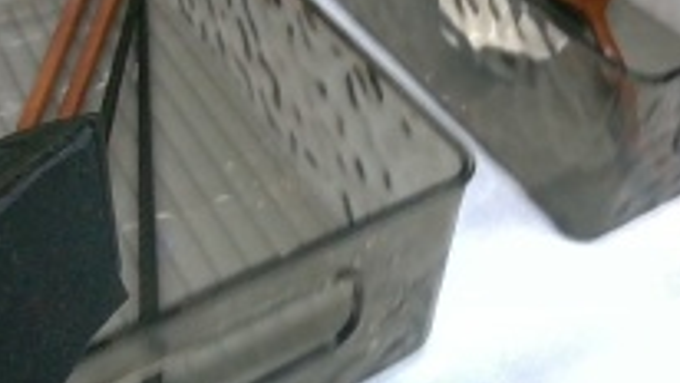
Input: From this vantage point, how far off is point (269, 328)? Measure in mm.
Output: 232 mm.
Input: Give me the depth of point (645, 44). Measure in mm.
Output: 347 mm.
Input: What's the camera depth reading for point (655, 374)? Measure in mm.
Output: 224 mm.
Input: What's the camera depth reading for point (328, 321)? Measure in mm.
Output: 234 mm.
